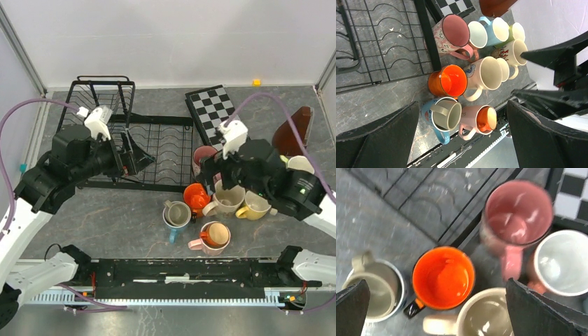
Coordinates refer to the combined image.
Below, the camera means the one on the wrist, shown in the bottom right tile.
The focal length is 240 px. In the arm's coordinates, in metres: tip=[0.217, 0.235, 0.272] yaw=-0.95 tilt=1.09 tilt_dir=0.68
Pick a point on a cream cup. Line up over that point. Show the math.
Cream cup: pixel (485, 327)
Where the gripper would land: (455, 299)
Gap right in the picture ≈ 0.041 m
Gap up in the picture ≈ -0.038 m
Picture right, in the arm's axes = (cos(yaw), sin(yaw)) = (cos(-0.95), sin(-0.95)) = (0.582, -0.813)
Picture up, in the arm's axes = (-sin(yaw), cos(yaw)) = (0.813, 0.582)
Move = gap right * picture right + gap up * picture up = 0.041 * (0.582, -0.813) + (-0.038) * (0.813, 0.582) = (-0.007, -0.055) m
New position = tip + move = (0.217, 0.235) + (-0.007, -0.055) = (0.210, 0.180) m
Length of the move = sqrt((-0.007)^2 + (-0.055)^2) = 0.055 m
Already lined up (within 0.02 m)? 0.055 >= 0.02, so no
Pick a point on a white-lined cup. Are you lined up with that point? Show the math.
White-lined cup: pixel (567, 264)
Where the gripper would land: (455, 299)
Gap right in the picture ≈ 0.168 m
Gap up in the picture ≈ 0.049 m
Picture right, in the arm's axes = (cos(yaw), sin(yaw)) = (cos(-0.95), sin(-0.95)) = (0.582, -0.813)
Picture up, in the arm's axes = (-sin(yaw), cos(yaw)) = (0.813, 0.582)
Move = gap right * picture right + gap up * picture up = 0.168 * (0.582, -0.813) + 0.049 * (0.813, 0.582) = (0.138, -0.108) m
New position = tip + move = (0.217, 0.235) + (0.138, -0.108) = (0.355, 0.127) m
Length of the move = sqrt(0.138^2 + (-0.108)^2) = 0.175 m
Lined up (within 0.02 m)? 0.175 >= 0.02, so no
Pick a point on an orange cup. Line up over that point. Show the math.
Orange cup: pixel (444, 277)
Where the gripper would land: (455, 299)
Gap right in the picture ≈ -0.018 m
Gap up in the picture ≈ 0.036 m
Picture right, in the arm's axes = (cos(yaw), sin(yaw)) = (cos(-0.95), sin(-0.95)) = (0.582, -0.813)
Picture up, in the arm's axes = (-sin(yaw), cos(yaw)) = (0.813, 0.582)
Move = gap right * picture right + gap up * picture up = -0.018 * (0.582, -0.813) + 0.036 * (0.813, 0.582) = (0.019, 0.036) m
New position = tip + move = (0.217, 0.235) + (0.019, 0.036) = (0.236, 0.271) m
Length of the move = sqrt(0.019^2 + 0.036^2) = 0.041 m
Already lined up (within 0.02 m)? 0.041 >= 0.02, so no
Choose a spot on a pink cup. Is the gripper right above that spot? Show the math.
Pink cup: pixel (516, 216)
Where the gripper would land: (455, 299)
Gap right in the picture ≈ 0.105 m
Gap up in the picture ≈ 0.138 m
Picture right, in the arm's axes = (cos(yaw), sin(yaw)) = (cos(-0.95), sin(-0.95)) = (0.582, -0.813)
Picture up, in the arm's axes = (-sin(yaw), cos(yaw)) = (0.813, 0.582)
Move = gap right * picture right + gap up * picture up = 0.105 * (0.582, -0.813) + 0.138 * (0.813, 0.582) = (0.173, -0.005) m
New position = tip + move = (0.217, 0.235) + (0.173, -0.005) = (0.390, 0.230) m
Length of the move = sqrt(0.173^2 + (-0.005)^2) = 0.173 m
Lined up (within 0.02 m)? 0.173 >= 0.02, so no
